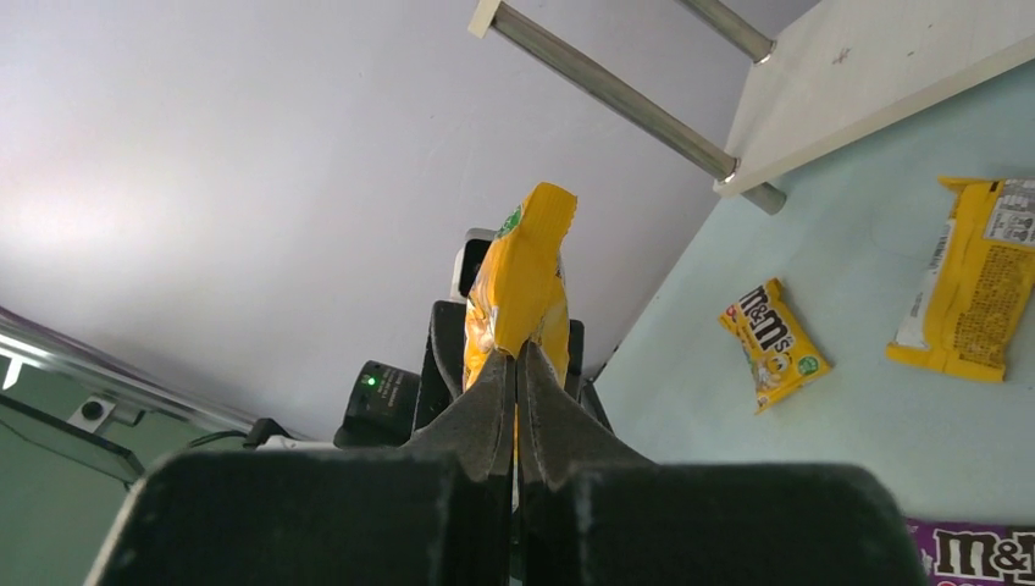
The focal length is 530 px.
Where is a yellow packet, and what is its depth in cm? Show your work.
Position in the image: (953, 335)
Edges: (942, 371), (1002, 180)
Size in the image = sqrt((1002 - 942)^2 + (371 - 180)^2) = 200 px
Real size: about 11.5 cm
Depth = focal length * real size / size in the image = 530 * 11.5 / 200 = 30.5 cm
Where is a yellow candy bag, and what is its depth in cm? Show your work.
Position in the image: (515, 298)
Edges: (473, 284), (564, 289)
Size in the image = sqrt((564 - 473)^2 + (289 - 284)^2) = 91 px
Real size: about 2.5 cm
Depth = focal length * real size / size in the image = 530 * 2.5 / 91 = 14.6 cm
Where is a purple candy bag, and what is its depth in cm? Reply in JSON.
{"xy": [972, 554], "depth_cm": 24.8}
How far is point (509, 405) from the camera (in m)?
0.097
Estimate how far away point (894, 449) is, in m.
0.319
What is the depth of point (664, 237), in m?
0.731
